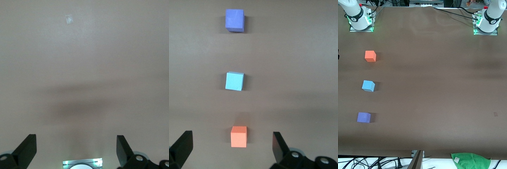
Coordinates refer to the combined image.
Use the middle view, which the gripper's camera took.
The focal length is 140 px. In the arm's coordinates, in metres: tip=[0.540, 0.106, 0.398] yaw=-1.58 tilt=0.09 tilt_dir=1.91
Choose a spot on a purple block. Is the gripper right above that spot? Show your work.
Purple block: at (235, 20)
Spot straight below the gripper: (247, 85)
Offset right in the image: about -0.038 m
Offset up in the image: about 0.233 m
Image right, in the arm's axes = (cos(yaw), sin(yaw)) = (cos(-1.58), sin(-1.58)) = (-0.009, -1.000)
Image up, in the arm's axes = (-sin(yaw), cos(yaw)) = (1.000, -0.009)
Move = offset right * image right + offset up * image up = -0.038 * (-0.009, -1.000) + 0.233 * (1.000, -0.009) = (0.233, 0.036) m
Goal = tip + move = (0.540, 0.106) + (0.233, 0.036) = (0.773, 0.142) m
Distance to move = sqrt(0.233^2 + 0.036^2) = 0.236 m
Lined up (within 0.02 m)? 0.236 >= 0.02, so no
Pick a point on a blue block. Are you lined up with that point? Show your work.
Blue block: at (235, 81)
Spot straight below the gripper: (247, 85)
Offset right in the image: about -0.040 m
Offset up in the image: about 0.028 m
Image right, in the arm's axes = (cos(yaw), sin(yaw)) = (cos(-1.58), sin(-1.58)) = (-0.009, -1.000)
Image up, in the arm's axes = (-sin(yaw), cos(yaw)) = (1.000, -0.009)
Move = offset right * image right + offset up * image up = -0.040 * (-0.009, -1.000) + 0.028 * (1.000, -0.009) = (0.028, 0.040) m
Goal = tip + move = (0.540, 0.106) + (0.028, 0.040) = (0.568, 0.146) m
Distance to move = sqrt(0.028^2 + 0.040^2) = 0.049 m
Lined up (within 0.02 m)? 0.049 >= 0.02, so no
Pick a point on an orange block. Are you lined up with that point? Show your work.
Orange block: at (238, 136)
Spot straight below the gripper: (247, 85)
Offset right in the image: about -0.033 m
Offset up in the image: about -0.194 m
Image right, in the arm's axes = (cos(yaw), sin(yaw)) = (cos(-1.58), sin(-1.58)) = (-0.009, -1.000)
Image up, in the arm's axes = (-sin(yaw), cos(yaw)) = (1.000, -0.009)
Move = offset right * image right + offset up * image up = -0.033 * (-0.009, -1.000) + (-0.194) * (1.000, -0.009) = (-0.194, 0.035) m
Goal = tip + move = (0.540, 0.106) + (-0.194, 0.035) = (0.346, 0.141) m
Distance to move = sqrt((-0.194)^2 + 0.035^2) = 0.197 m
Lined up (within 0.02 m)? 0.197 >= 0.02, so no
